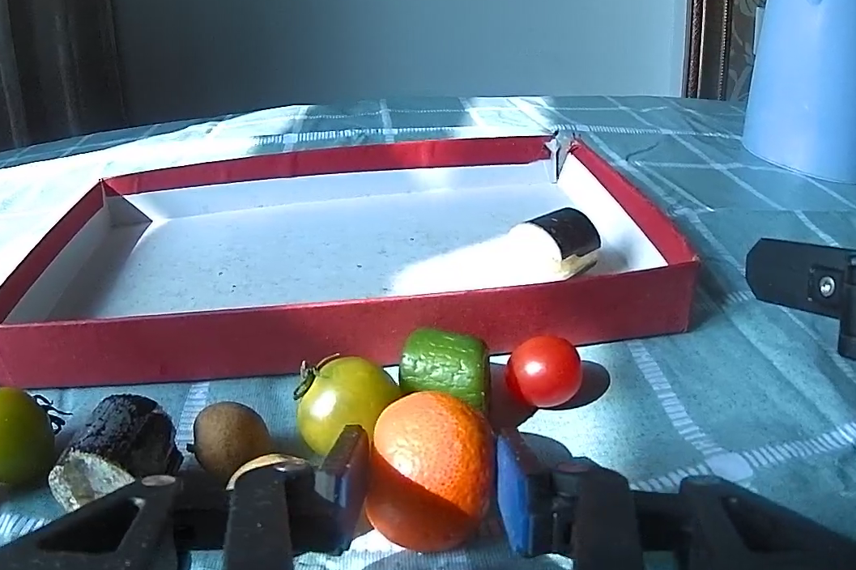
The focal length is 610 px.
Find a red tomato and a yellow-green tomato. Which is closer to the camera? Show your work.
Red tomato: at (542, 370), depth ≈ 20.8 cm
Yellow-green tomato: at (340, 393), depth ≈ 18.0 cm
Depths: 18.0 < 20.8
Answer: yellow-green tomato
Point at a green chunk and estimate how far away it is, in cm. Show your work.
Pixel: (440, 359)
Endpoints: (402, 355), (489, 377)
Size in pixels = √((489 - 402)² + (377 - 355)²) = 90 px
True size ≈ 3.0 cm
Depth = focal length × true size / size in pixels = 610 × 3.0 / 90 = 20.3 cm
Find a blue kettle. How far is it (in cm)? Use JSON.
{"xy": [822, 67], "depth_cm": 42.6}
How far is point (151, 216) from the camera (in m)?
0.372
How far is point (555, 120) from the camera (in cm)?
58.8
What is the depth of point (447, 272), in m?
0.305
